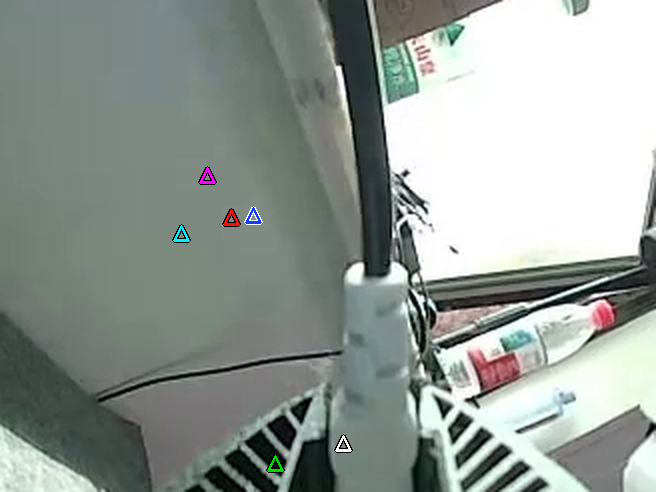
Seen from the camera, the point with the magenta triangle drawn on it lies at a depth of 58.7 cm.
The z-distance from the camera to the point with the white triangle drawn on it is 12.5 cm.
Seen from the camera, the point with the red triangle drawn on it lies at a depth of 62.1 cm.
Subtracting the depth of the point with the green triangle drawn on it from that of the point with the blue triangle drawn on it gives 50.2 cm.
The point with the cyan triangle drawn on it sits 62.0 cm from the camera.
